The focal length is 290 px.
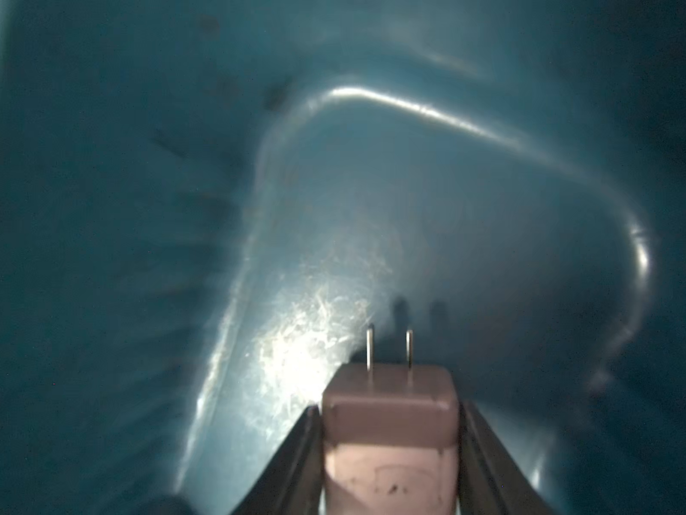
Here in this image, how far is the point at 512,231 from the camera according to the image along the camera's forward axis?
3.62 inches

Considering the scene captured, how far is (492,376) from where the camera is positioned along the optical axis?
0.325 ft

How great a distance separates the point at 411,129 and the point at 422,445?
0.089 meters

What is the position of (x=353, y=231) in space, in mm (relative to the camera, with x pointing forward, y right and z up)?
(106, 5, 9)

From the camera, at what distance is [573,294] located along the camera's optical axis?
0.090 meters

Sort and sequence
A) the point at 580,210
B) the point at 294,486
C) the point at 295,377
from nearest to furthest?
1. the point at 294,486
2. the point at 580,210
3. the point at 295,377

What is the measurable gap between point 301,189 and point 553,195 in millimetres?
86

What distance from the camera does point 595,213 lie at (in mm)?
86

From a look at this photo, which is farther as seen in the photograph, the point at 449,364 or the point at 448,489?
the point at 449,364

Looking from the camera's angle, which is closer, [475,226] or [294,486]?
[294,486]

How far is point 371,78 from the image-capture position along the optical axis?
3.77 inches

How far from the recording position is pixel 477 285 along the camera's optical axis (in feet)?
0.319

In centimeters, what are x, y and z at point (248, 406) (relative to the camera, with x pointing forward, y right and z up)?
(13.2, -4.1, -6.1)

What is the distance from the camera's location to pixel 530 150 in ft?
0.286

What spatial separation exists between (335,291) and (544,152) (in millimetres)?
84

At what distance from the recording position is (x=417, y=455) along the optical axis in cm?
7.4

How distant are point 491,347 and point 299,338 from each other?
0.242ft

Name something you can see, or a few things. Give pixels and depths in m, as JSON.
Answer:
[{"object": "pinkish-tan plug", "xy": [389, 445], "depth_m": 0.076}]
